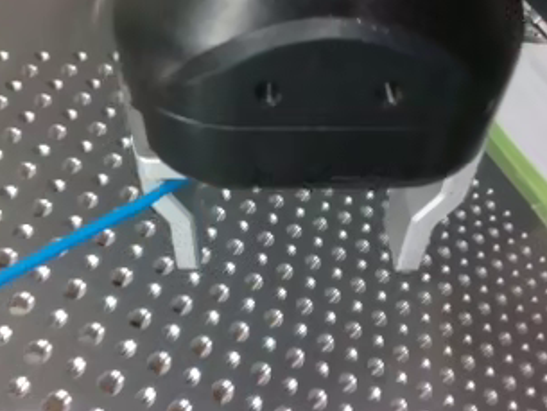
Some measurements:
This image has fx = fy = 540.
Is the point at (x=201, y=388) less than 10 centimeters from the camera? no
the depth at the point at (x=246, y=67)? 7.5 centimeters
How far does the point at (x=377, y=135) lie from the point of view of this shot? 8.6 centimeters
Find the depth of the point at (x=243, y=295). 25.0 centimeters
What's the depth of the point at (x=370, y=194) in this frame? 33.9 centimeters
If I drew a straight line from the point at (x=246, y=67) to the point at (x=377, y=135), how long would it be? 2.4 centimeters
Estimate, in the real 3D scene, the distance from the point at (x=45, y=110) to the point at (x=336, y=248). 16.3 centimeters
